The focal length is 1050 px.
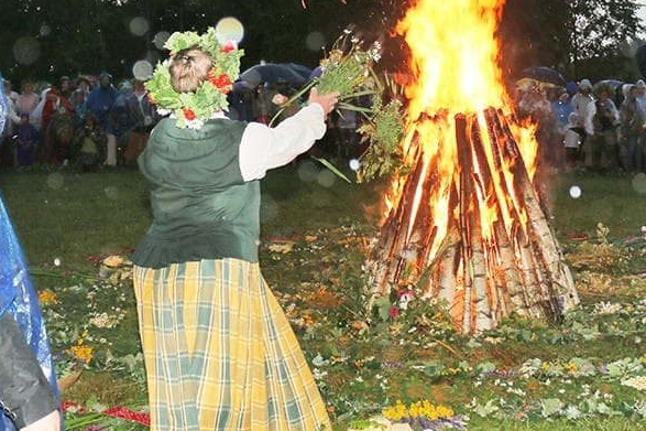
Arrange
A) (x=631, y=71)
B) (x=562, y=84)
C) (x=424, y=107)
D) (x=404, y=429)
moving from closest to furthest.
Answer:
(x=404, y=429) → (x=424, y=107) → (x=562, y=84) → (x=631, y=71)

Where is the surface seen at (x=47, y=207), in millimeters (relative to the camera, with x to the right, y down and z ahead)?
(-4541, -139, 17649)

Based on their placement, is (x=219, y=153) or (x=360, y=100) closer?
(x=219, y=153)

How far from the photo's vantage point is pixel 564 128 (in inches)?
955

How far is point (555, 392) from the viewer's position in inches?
278

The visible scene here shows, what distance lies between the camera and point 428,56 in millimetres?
9847

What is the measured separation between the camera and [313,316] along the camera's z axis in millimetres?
9283

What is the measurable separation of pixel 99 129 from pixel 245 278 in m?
21.0

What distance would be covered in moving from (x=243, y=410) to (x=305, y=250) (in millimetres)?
7796

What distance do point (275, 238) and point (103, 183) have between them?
8.55 m

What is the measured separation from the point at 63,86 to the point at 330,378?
21048mm

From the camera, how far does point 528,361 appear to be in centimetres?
774

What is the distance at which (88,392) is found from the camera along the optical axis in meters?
7.51

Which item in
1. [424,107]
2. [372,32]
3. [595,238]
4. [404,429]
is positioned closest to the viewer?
[404,429]

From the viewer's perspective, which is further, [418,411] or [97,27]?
[97,27]

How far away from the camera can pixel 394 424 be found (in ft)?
20.9

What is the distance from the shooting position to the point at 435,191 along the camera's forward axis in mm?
9224

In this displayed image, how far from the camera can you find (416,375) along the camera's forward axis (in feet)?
25.0

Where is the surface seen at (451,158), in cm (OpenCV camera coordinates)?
(114, -51, 925)

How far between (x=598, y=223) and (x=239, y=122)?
1099cm

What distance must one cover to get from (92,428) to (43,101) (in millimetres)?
19586

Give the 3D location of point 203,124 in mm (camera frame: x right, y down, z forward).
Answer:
(-563, -431, 4961)

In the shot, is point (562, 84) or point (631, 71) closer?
point (562, 84)
